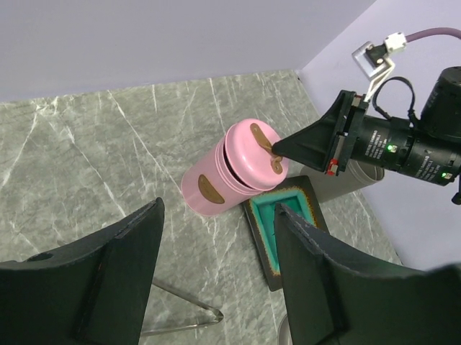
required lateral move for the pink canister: right
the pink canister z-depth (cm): 38.2
